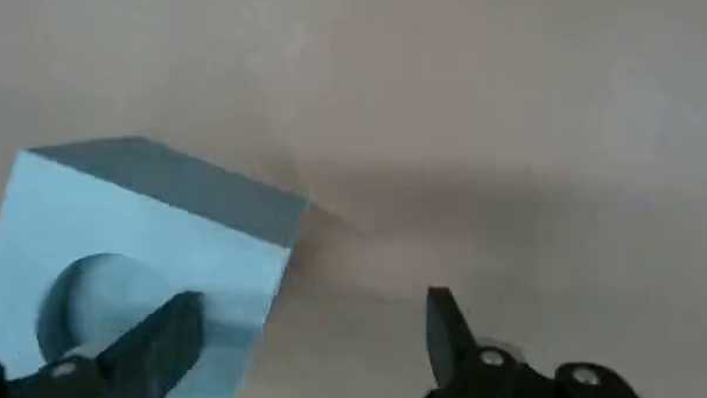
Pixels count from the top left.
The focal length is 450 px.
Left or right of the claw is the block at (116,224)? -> left
